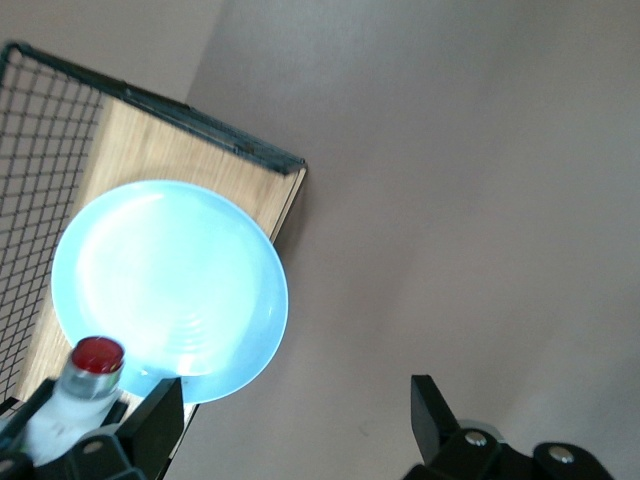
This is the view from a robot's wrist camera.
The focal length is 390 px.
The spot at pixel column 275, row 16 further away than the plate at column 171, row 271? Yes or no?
yes
